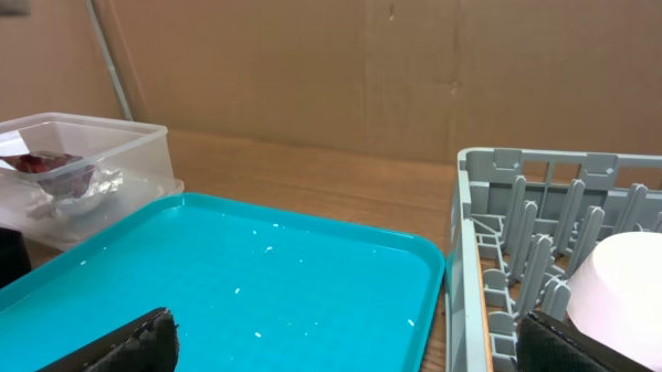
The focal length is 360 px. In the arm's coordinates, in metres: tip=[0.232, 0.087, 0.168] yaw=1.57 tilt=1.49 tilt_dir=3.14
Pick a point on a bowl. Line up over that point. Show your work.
Bowl: at (637, 298)
Where the gripper would land: below the image
Error right in the image ≈ 0.172 m
Error up in the image ≈ 0.091 m
Image right, in the arm's axes = (cos(yaw), sin(yaw)) = (cos(1.57), sin(1.57)) = (0.001, 1.000)
Image up, in the arm's axes = (-sin(yaw), cos(yaw)) = (-1.000, 0.001)
Move = error right × image right + error up × image up = 0.172 × (0.001, 1.000) + 0.091 × (-1.000, 0.001) = (-0.091, 0.172) m
Goal = tip + move = (0.232, 0.087) + (-0.091, 0.172) = (0.141, 0.259) m
Distance to move = √((-0.091)² + 0.172²) = 0.195 m
Lined up before moving (within 0.02 m)? 0.195 ≥ 0.02, so no
